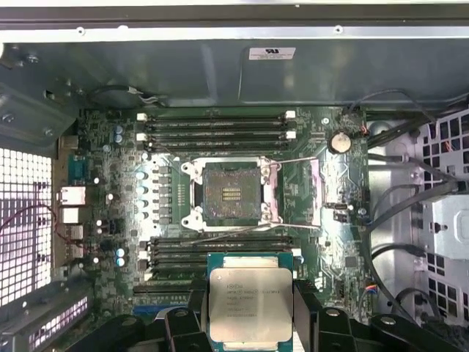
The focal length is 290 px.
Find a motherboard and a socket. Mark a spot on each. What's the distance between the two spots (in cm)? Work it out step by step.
Motherboard: pixel (333, 219), depth: about 30.0 cm
Socket: pixel (231, 194), depth: about 29.7 cm
Offset in the image plane: about 10.9 cm
Depth offset = 30.0 - 29.7 = 0.3 cm
Distance = sqrt(offset in the image plane^2 + depth offset^2) = sqrt(10.9^2 + 0.3^2) = 10.9 cm
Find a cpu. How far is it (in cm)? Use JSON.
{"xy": [251, 303], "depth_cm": 14.4}
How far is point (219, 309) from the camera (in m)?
0.145
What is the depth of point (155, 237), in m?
0.296
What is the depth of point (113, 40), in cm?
15.5
